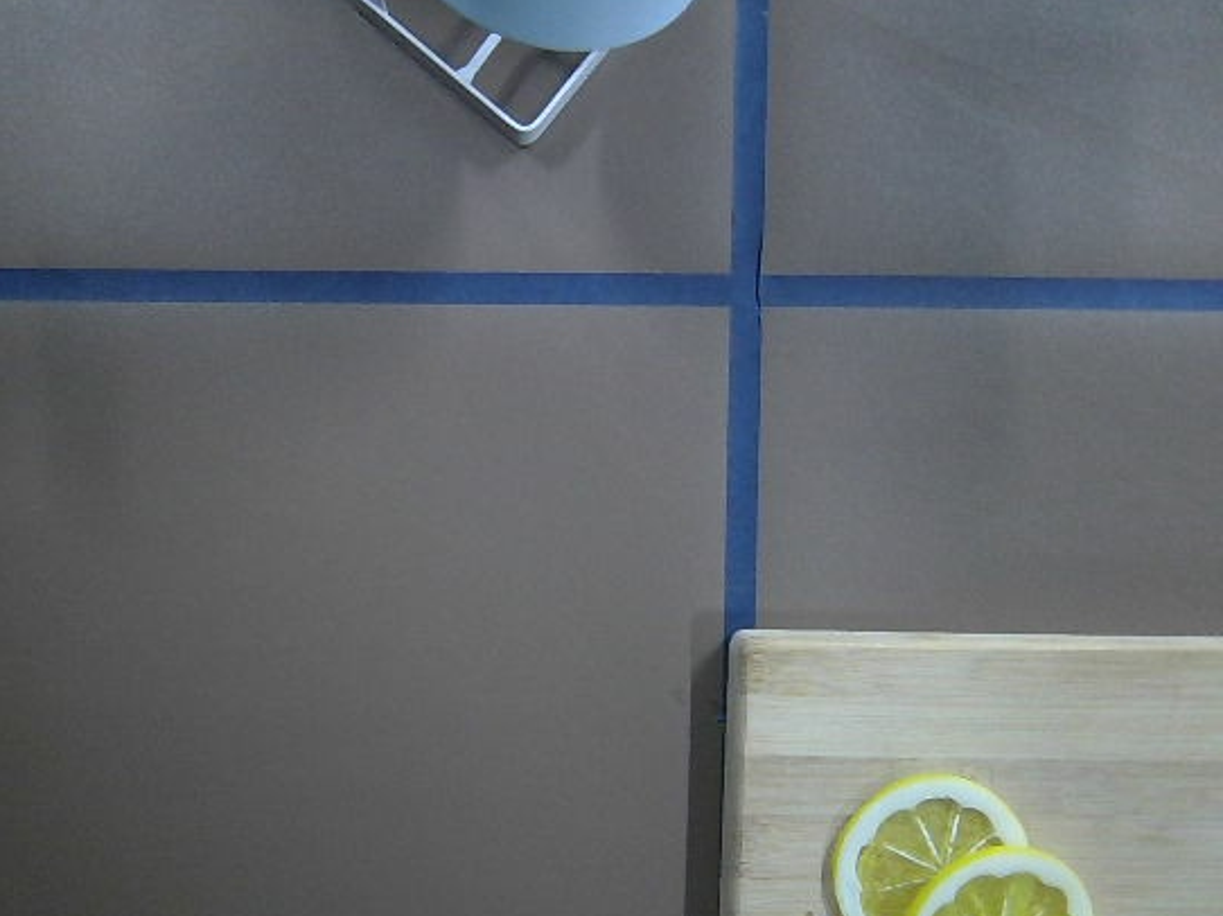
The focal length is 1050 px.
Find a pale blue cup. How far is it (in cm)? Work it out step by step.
Location: (542, 10)
Edge pixels: (459, 13), (680, 13)
Size in pixels = 680 − 459 = 221 px
Physical size ≈ 4.9 cm
Depth = focal length × physical size / size in pixels = 1050 × 4.9 / 221 = 23.3 cm
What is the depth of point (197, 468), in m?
0.329
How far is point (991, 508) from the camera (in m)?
0.329
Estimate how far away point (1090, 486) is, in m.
0.329
